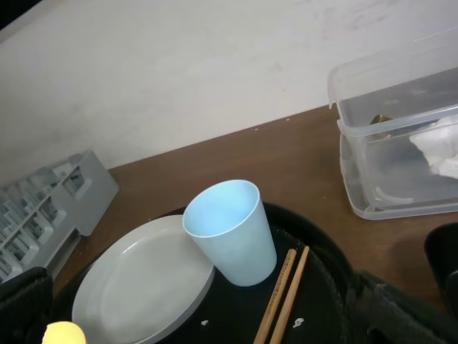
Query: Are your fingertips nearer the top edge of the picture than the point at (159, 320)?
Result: Yes.
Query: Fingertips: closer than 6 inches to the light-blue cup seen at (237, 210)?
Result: No.
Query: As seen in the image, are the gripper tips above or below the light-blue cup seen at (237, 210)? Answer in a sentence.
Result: The gripper tips appear below the light-blue cup seen at (237, 210) in the image.
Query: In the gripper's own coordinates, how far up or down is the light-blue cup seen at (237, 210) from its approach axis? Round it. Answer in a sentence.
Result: It's 4 inches down.
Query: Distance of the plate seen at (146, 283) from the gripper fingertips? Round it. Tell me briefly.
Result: roughly 12 inches
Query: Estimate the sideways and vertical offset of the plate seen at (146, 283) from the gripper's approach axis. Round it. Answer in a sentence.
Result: Go 2 inches left and 8 inches down.
